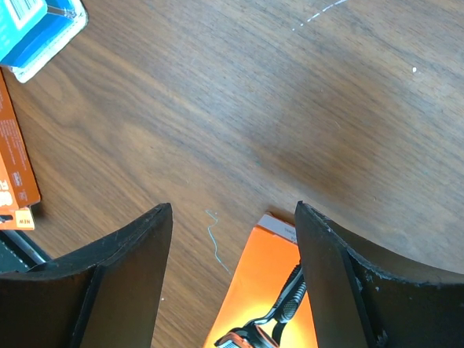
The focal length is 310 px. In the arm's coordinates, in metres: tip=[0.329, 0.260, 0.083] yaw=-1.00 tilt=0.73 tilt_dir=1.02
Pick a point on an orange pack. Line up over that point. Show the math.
Orange pack: at (8, 190)
Spot straight below the gripper: (270, 175)
Offset right in the image ≈ -0.250 m
Offset up in the image ≈ -0.032 m
Image right, in the arm's axes = (cos(yaw), sin(yaw)) = (cos(-1.00), sin(-1.00)) = (0.540, -0.841)
Image up, in the arm's axes = (-sin(yaw), cos(yaw)) = (0.841, 0.540)
Move = offset right × image right + offset up × image up = -0.250 × (0.540, -0.841) + (-0.032) × (0.841, 0.540) = (-0.162, 0.193) m
Goal = tip + move = (0.329, 0.260) + (-0.162, 0.193) = (0.167, 0.453) m
Distance to move = √((-0.162)² + 0.193²) = 0.252 m
Lined up already (within 0.02 m)? 0.252 ≥ 0.02, so no
